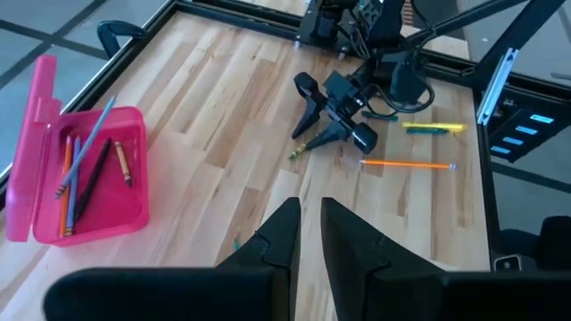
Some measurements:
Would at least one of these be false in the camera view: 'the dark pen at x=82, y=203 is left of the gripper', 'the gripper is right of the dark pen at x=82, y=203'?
No.
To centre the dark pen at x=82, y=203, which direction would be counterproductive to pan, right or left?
Right.
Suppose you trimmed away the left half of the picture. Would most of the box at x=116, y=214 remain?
No.
